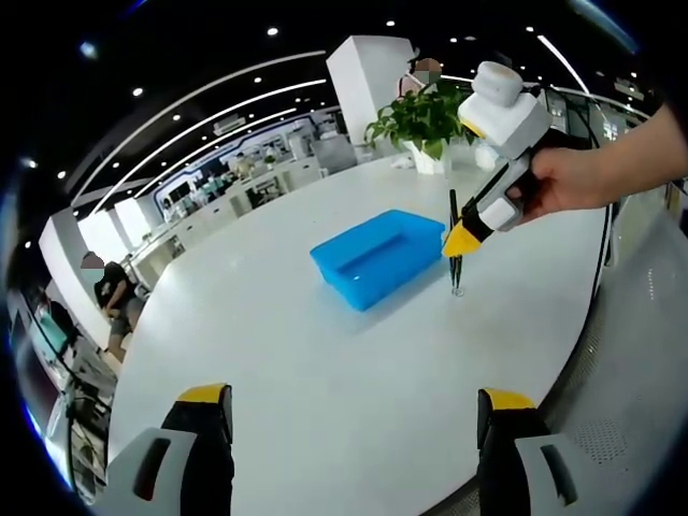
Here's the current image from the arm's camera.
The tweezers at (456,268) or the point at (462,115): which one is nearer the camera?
the point at (462,115)

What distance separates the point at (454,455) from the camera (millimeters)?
130 mm

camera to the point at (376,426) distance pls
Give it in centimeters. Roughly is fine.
17 cm

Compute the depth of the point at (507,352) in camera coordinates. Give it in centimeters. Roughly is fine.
19 cm

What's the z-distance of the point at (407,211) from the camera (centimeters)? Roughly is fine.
50 cm

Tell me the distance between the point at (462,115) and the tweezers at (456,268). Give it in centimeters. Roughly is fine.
17 cm

